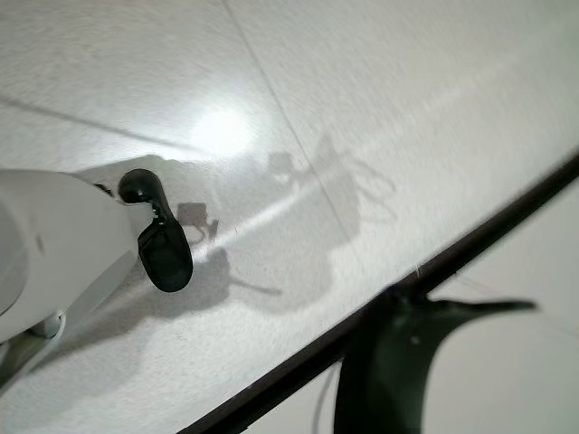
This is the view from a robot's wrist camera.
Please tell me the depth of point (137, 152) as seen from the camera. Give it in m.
0.192 meters.
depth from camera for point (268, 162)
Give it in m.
0.208 meters.
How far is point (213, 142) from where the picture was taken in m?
0.202 meters.
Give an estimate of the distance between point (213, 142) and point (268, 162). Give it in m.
0.043 meters.
